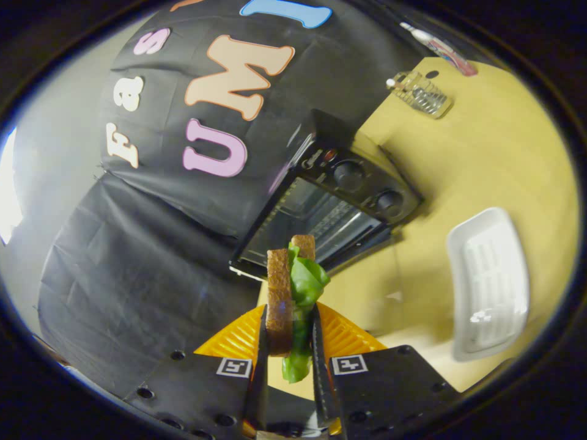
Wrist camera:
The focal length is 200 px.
[request] Would you say the spot at pixel 213,192 lies more than 1.8 metres from where the camera is?
A. Yes
B. No
[reply] B
[request] Would you say the spot at pixel 231,294 lies more than 1.5 metres from where the camera is?
A. Yes
B. No
[reply] B
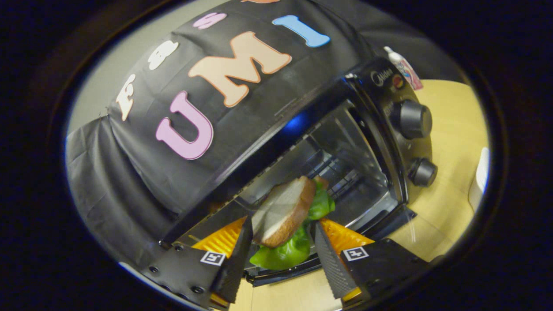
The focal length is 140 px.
[request] Would you say the spot at pixel 240,117 lies more than 0.88 metres from where the camera is?
A. Yes
B. No
[reply] B
[request] Would you say the spot at pixel 255,121 lies more than 0.38 metres from where the camera is?
A. Yes
B. No
[reply] A
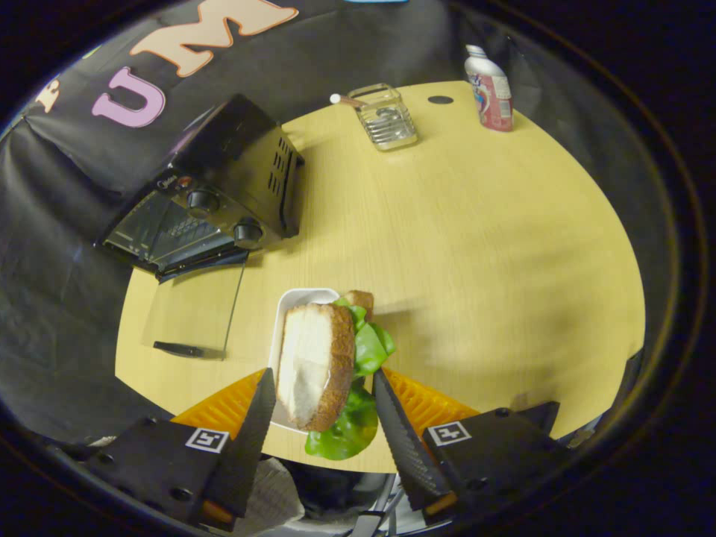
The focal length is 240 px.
[request] Would you say the spot at pixel 328,115 lies more than 0.7 metres from where the camera is?
A. No
B. Yes
[reply] A
[request] Would you say the spot at pixel 512,286 lies more than 0.1 metres from where the camera is?
A. Yes
B. No
[reply] A
